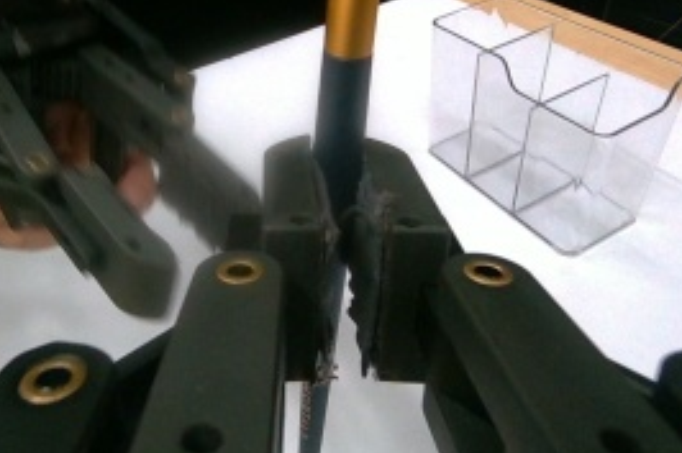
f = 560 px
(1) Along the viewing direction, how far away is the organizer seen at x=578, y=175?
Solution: Roughly 28.1 cm.
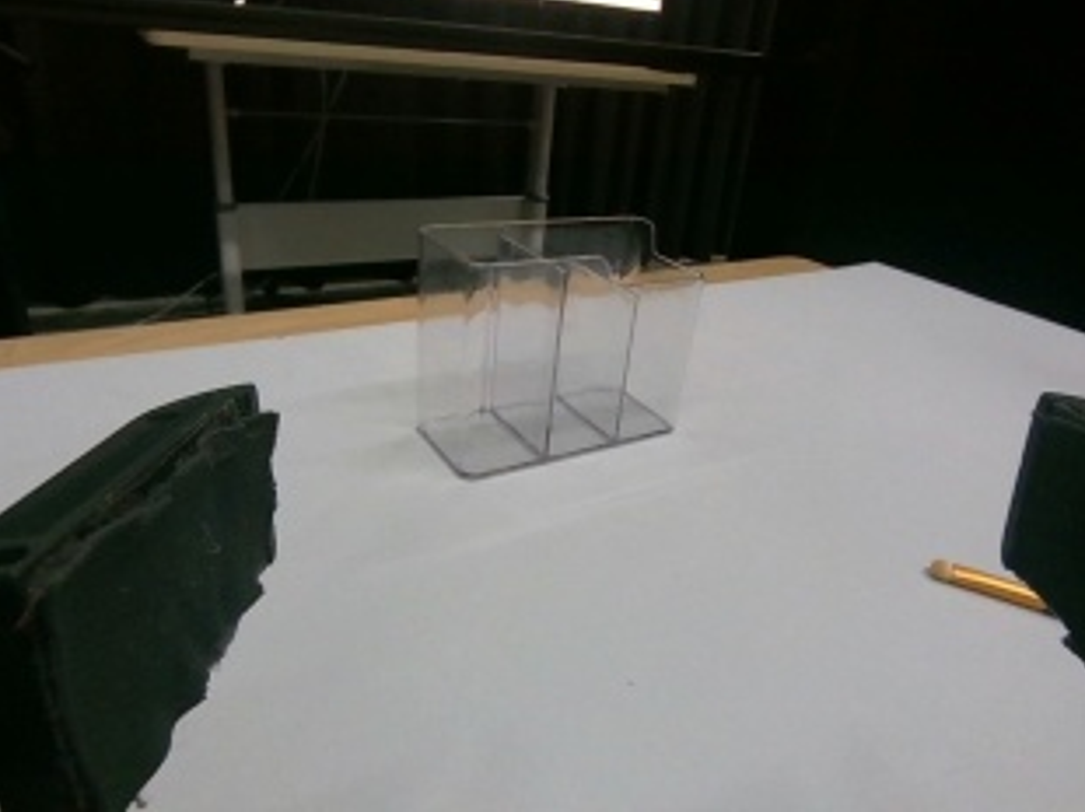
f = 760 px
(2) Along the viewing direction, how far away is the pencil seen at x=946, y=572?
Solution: Roughly 31.4 cm.
